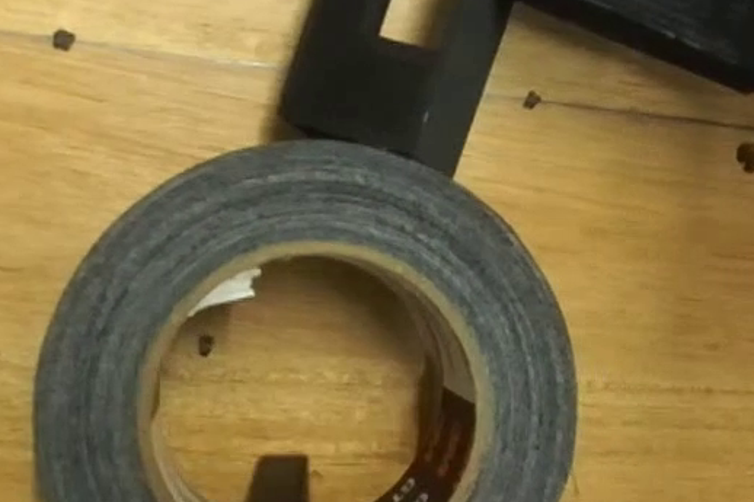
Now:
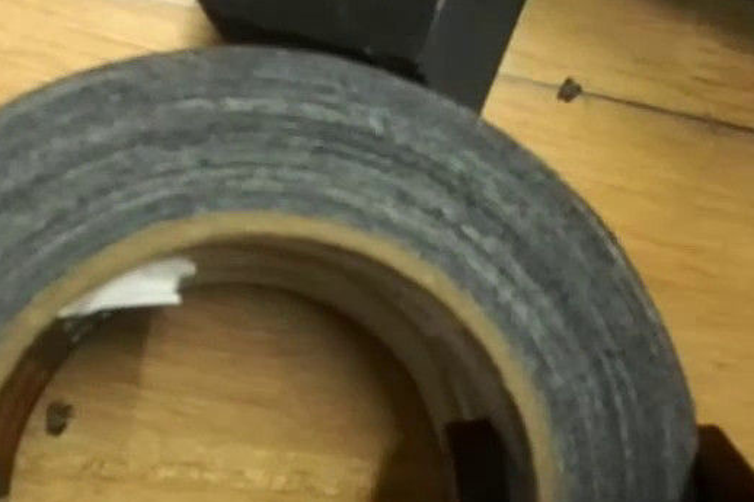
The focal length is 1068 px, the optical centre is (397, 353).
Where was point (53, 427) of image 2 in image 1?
[202, 351]
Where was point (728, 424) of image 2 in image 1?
[649, 324]
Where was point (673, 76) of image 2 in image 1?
[606, 83]
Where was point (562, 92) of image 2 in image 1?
[527, 102]
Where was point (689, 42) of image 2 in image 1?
[618, 57]
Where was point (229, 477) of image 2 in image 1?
[314, 377]
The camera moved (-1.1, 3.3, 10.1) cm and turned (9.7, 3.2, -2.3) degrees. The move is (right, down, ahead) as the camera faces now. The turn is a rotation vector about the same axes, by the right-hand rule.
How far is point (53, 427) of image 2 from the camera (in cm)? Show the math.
Same point in image 1: (202, 351)
Lens distortion: small
With the camera's turn undone = (202, 351) rotated by (-9.7, -3.2, 2.3) degrees = (133, 525)
Disparity in y = 525 - 427 = 98 px
Pixels from centre = 525 - 353 = 172 px
Depth = (focal length * move down - pixels from centre * move ahead) / disparity = (1068 * 3.3 - 172 * 10.1) / 98 = (3524.4 - 1737.2) / 98 = 1787.2 / 98 = 18.2 cm
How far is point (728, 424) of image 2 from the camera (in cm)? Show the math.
Same point in image 1: (649, 324)
Lens distortion: small
With the camera's turn undone = (649, 324) rotated by (-9.7, -3.2, 2.3) degrees = (586, 514)
Disparity in x = 586 - 728 = -142 px
Pixels from centre = 586 - 397 = 189 px
Depth = (focal length * move right - pixels from centre * move ahead) / disparity = (1068 * (-1.1) - 189 * 10.1) / (-142) = (-1174.8 - 1908.9) / (-142) = -3083.7 / (-142) = 21.7 cm
